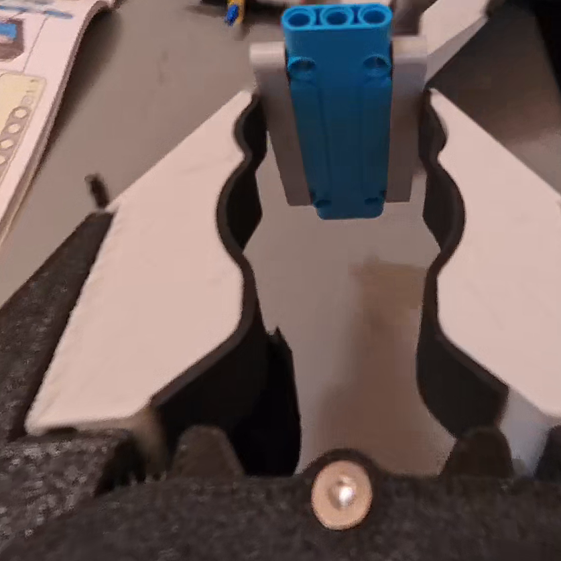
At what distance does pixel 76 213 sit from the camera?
0.756 ft

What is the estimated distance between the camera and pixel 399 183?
156mm

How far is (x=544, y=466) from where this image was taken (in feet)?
0.226

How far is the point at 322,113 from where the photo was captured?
0.419 feet

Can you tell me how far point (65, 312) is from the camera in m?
0.082

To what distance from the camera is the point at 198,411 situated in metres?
0.075

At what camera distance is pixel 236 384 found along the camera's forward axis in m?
0.078

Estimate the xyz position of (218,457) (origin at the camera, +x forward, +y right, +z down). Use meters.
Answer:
(0.065, -0.006, 0.017)

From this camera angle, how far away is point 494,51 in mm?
295

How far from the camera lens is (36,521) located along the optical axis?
6.4cm

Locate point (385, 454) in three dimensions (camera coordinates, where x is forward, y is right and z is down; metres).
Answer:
(0.193, 0.036, 0.052)
